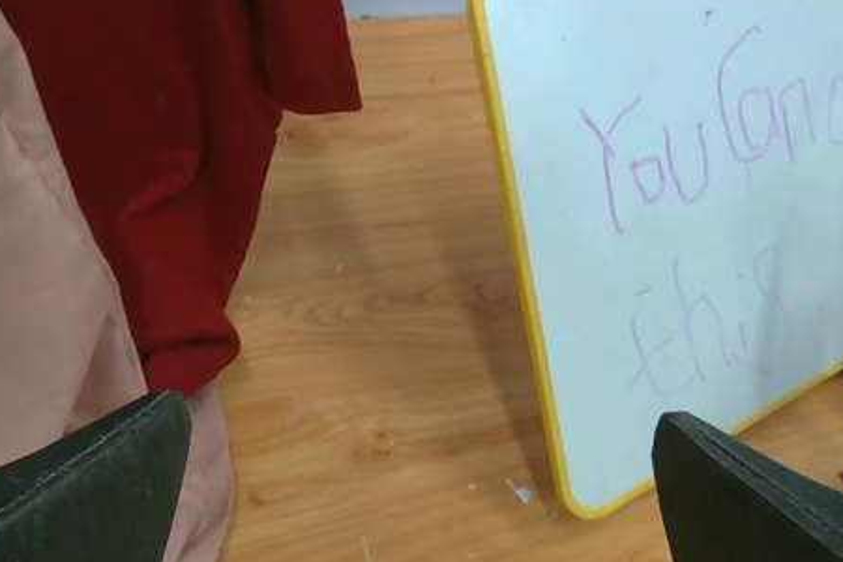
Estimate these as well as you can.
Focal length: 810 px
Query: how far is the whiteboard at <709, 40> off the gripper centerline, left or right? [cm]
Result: right: 13.7
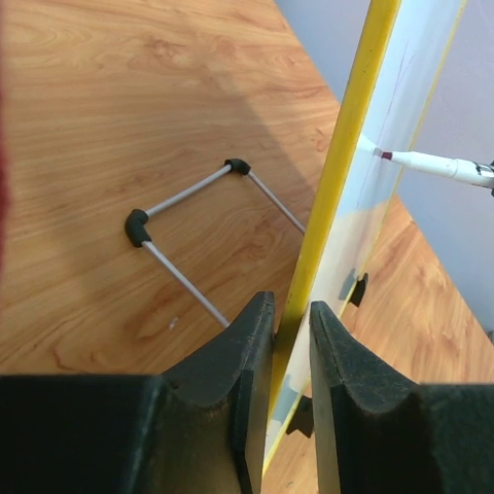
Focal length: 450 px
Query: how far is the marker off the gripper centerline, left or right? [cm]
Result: right: 8.0
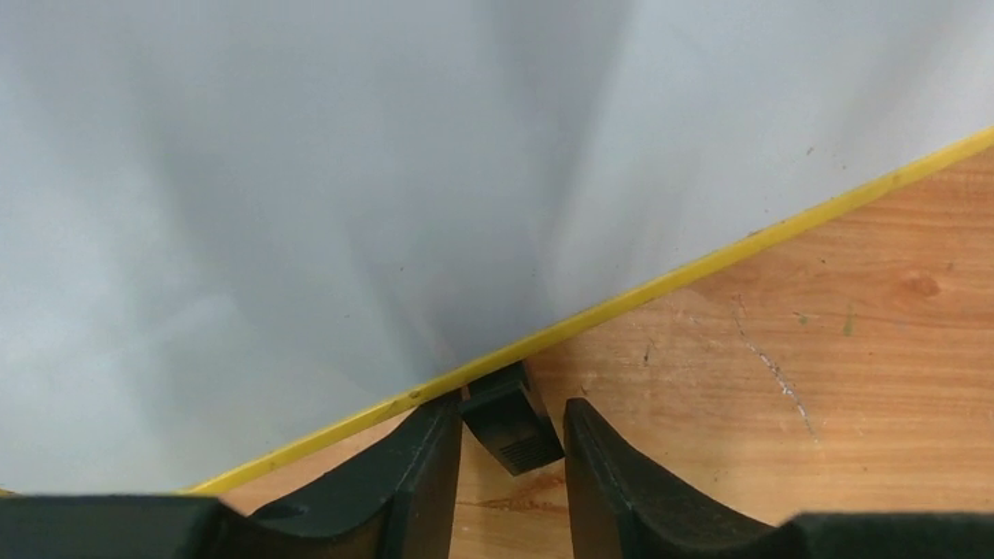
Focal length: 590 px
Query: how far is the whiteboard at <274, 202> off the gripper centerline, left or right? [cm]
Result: left: 6.0
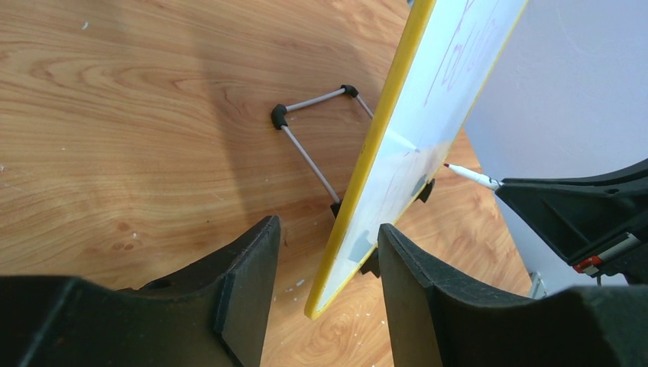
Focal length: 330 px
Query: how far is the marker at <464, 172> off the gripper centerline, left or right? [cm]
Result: right: 12.7
